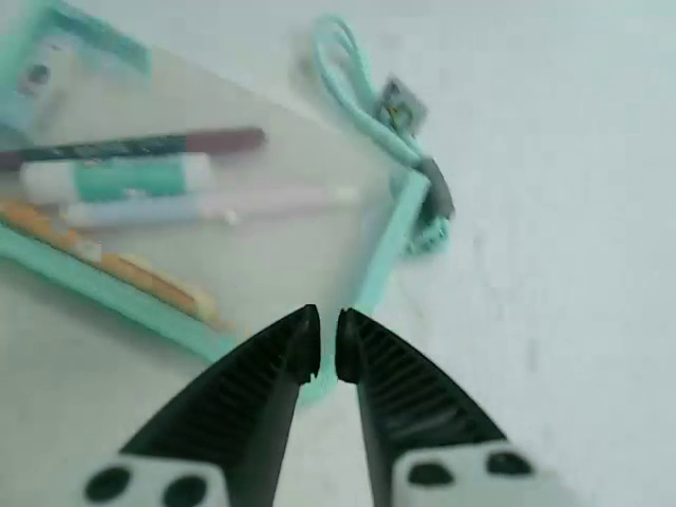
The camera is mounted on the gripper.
From the camera's viewpoint, is the teal loop strap at x=354, y=63 closer in than the teal-and-white glue stick at x=117, y=177?
A) No B) Yes
-> A
Depth to point x=567, y=187, please.
A) 28.2 centimeters B) 51.0 centimeters
-> A
Is the dark red pen at x=160, y=143 at a shallower depth than point x=608, y=61?
A) No B) Yes
-> B
what is distance of the yellow pencil at x=117, y=269 to the camera
A) 21.9 centimeters B) 11.7 centimeters C) 41.0 centimeters
-> A
need distance the dark red pen at x=160, y=143 to the teal loop strap at x=354, y=63
A) 5.7 centimeters B) 27.6 centimeters C) 12.6 centimeters
-> C
So how far is the yellow pencil at x=117, y=269 from the pale pink pen at x=212, y=206?
A) 5.5 centimeters B) 2.5 centimeters
-> A
Estimate how far from the lens point x=589, y=439 is.
A) 7.8 centimeters B) 23.4 centimeters C) 16.2 centimeters D) 11.2 centimeters
-> B
